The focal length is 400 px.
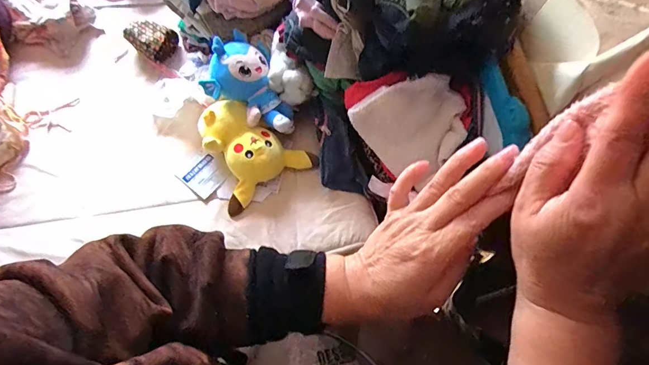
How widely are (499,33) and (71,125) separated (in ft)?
3.565

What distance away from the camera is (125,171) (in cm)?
106.7

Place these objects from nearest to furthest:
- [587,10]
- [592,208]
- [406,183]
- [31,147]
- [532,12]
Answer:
[592,208], [406,183], [587,10], [532,12], [31,147]

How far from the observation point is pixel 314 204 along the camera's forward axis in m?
1.013

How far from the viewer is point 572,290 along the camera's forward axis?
0.787ft

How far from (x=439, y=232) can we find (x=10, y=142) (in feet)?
3.719

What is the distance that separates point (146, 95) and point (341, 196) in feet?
2.076

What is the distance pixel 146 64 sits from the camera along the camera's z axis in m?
1.122

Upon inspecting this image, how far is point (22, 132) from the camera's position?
978mm

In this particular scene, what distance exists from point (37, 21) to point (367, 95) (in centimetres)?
103.8

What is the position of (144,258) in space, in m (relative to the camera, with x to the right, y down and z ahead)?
(-0.141, 0.059, 0.298)

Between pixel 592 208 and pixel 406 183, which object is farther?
pixel 406 183

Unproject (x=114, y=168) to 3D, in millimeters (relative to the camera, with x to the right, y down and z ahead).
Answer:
(-592, -39, 1064)

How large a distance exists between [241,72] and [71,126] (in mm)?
511

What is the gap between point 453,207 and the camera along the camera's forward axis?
292 mm

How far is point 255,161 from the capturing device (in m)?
0.970

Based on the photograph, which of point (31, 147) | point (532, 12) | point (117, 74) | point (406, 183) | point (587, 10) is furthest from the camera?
point (117, 74)

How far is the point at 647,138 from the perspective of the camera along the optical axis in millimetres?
207

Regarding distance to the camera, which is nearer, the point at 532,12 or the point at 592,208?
the point at 592,208

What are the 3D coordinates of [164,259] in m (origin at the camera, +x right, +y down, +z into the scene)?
(-0.124, 0.059, 0.297)

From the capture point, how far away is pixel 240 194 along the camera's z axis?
3.249 feet

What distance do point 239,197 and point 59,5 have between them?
0.842 metres

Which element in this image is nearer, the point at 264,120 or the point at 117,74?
the point at 264,120
